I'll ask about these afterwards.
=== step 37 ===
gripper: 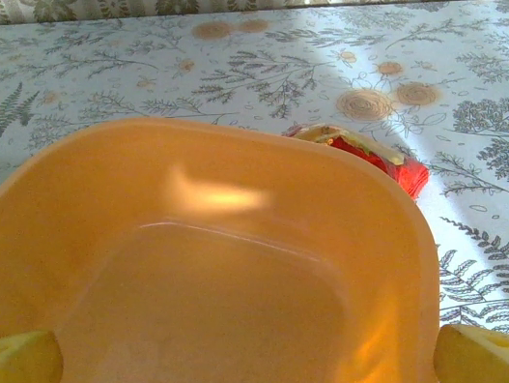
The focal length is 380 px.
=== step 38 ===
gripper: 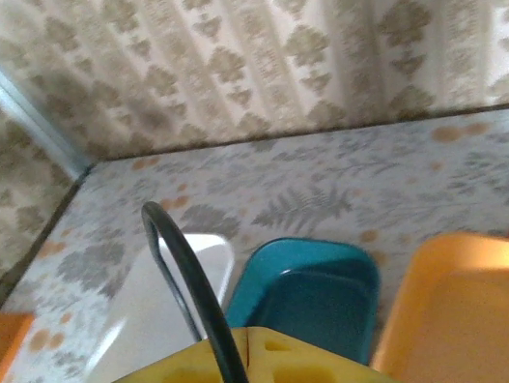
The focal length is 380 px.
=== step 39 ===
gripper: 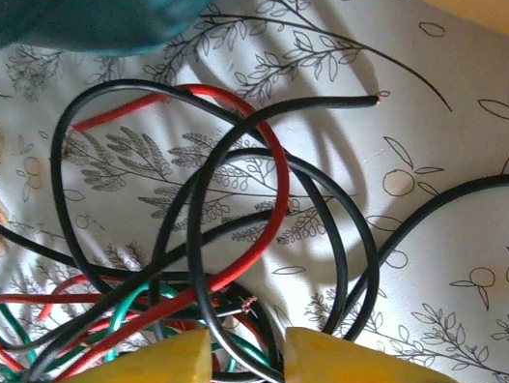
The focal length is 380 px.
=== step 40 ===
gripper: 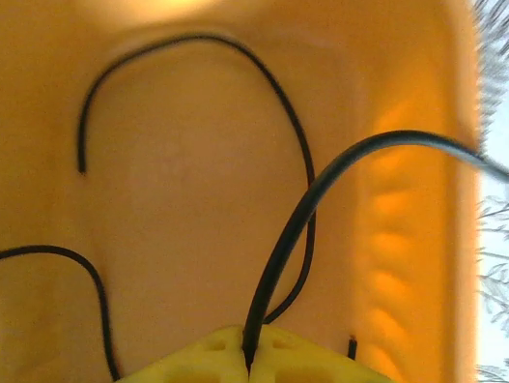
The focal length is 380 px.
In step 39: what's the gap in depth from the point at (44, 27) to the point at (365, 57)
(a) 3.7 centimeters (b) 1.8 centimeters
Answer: (a) 3.7 centimeters
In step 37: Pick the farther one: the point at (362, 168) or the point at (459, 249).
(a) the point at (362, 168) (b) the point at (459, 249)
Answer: (b) the point at (459, 249)
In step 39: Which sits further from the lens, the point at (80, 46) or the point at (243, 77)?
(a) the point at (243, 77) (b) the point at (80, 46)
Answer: (a) the point at (243, 77)
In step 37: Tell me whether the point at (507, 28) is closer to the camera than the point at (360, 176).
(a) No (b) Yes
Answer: (a) No
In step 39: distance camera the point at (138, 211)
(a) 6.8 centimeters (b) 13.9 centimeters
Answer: (b) 13.9 centimeters
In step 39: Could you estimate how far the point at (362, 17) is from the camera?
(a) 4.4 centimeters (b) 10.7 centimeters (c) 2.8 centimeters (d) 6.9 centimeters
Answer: (b) 10.7 centimeters
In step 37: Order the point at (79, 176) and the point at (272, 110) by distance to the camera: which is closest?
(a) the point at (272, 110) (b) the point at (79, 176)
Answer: (b) the point at (79, 176)
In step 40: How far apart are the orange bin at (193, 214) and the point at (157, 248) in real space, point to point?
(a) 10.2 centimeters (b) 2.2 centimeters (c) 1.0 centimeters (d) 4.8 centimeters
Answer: (b) 2.2 centimeters
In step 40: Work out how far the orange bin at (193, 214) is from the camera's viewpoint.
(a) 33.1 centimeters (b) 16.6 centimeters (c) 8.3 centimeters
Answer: (b) 16.6 centimeters
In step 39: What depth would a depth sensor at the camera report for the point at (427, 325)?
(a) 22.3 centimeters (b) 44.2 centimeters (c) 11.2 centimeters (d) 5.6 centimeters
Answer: (c) 11.2 centimeters
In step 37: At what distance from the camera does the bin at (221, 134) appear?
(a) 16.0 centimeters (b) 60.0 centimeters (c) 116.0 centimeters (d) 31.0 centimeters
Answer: (a) 16.0 centimeters
